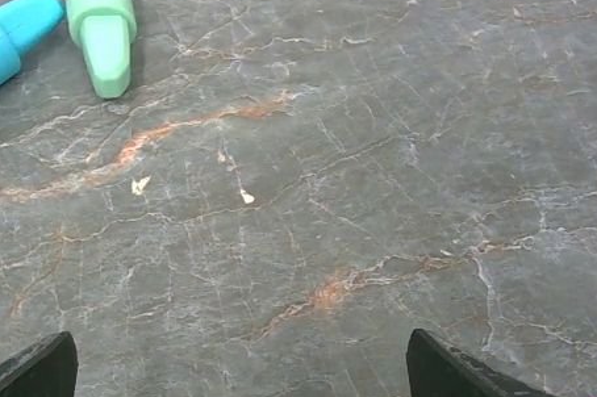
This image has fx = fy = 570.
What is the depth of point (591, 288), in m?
0.22
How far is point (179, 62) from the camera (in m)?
0.28
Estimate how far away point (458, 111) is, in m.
0.26
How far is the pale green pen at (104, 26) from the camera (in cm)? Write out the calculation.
Physical size ~ 3.0 cm
Opposite edges: (70, 31), (135, 22)
Size in the image = sqrt((135 - 70)**2 + (31 - 22)**2) = 66 px
Distance from the camera = focal length * physical size / size in the image = 570 * 3.0 / 66 = 25.9 cm
